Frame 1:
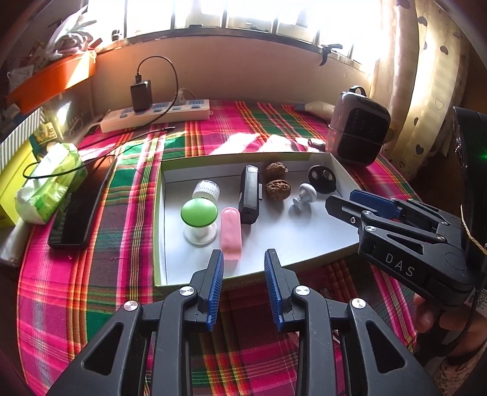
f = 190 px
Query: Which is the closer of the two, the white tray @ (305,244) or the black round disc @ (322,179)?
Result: the white tray
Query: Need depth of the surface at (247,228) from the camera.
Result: approximately 19 cm
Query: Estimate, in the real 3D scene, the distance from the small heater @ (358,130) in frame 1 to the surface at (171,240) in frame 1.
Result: approximately 32 cm
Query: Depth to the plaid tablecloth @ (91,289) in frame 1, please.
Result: approximately 12 cm
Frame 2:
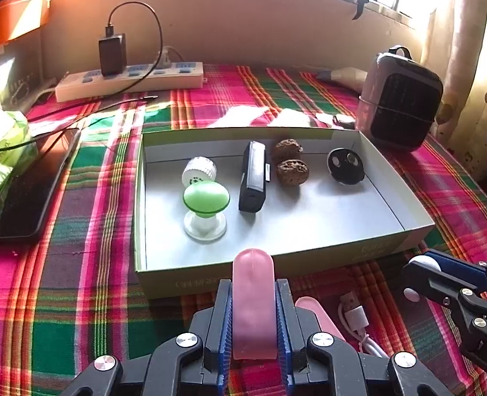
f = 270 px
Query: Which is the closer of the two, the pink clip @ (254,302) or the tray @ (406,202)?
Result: the pink clip
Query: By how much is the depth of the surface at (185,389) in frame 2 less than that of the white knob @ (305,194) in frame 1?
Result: 16 cm
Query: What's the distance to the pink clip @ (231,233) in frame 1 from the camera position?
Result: approximately 16 cm
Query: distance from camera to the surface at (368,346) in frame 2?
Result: approximately 14 cm
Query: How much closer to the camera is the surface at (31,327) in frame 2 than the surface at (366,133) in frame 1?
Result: 13 cm
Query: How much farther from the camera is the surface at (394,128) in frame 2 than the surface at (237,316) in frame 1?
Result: 18 cm
